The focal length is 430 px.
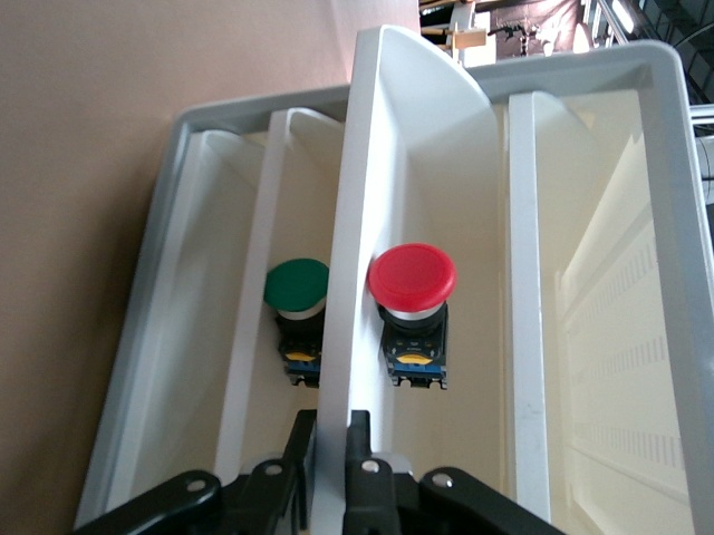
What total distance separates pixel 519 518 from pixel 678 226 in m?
0.156

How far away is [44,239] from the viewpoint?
20.5 cm

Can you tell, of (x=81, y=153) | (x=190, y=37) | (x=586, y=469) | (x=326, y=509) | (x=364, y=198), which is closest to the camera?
(x=326, y=509)

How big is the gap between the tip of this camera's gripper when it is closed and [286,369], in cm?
9.0

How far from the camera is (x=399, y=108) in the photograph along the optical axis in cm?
23.0

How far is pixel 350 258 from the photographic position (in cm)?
16.5

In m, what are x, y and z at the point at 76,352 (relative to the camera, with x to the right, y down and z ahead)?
(-0.146, 0.042, 0.221)

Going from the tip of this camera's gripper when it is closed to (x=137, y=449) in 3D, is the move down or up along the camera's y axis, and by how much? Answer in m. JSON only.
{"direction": "down", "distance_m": 0.031}

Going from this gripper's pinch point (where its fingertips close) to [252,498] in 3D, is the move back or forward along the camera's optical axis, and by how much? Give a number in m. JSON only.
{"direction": "back", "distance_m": 0.064}

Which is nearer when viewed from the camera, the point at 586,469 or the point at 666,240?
the point at 666,240

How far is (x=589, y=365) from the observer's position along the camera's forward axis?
1.237ft

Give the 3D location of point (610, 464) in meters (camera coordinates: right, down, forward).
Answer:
(0.176, 0.135, 0.301)

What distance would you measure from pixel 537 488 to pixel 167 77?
310 mm

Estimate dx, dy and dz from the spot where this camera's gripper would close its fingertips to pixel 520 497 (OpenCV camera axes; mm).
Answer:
(74, 27, 6)

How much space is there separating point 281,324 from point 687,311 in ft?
0.617

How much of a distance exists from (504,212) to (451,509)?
17.2 cm

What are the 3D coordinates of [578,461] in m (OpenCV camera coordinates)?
(0.205, 0.178, 0.403)

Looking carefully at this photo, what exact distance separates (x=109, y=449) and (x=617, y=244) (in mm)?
327

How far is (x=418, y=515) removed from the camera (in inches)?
4.20

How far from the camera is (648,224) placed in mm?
227

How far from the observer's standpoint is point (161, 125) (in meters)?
0.275

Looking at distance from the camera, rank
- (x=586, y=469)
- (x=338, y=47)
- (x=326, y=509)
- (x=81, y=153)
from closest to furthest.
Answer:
(x=326, y=509)
(x=81, y=153)
(x=586, y=469)
(x=338, y=47)

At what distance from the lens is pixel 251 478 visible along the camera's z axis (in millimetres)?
114

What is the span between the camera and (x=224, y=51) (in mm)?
339

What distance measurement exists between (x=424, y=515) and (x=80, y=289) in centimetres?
20.6

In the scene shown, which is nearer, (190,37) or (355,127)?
(355,127)

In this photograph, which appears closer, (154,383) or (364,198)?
(364,198)
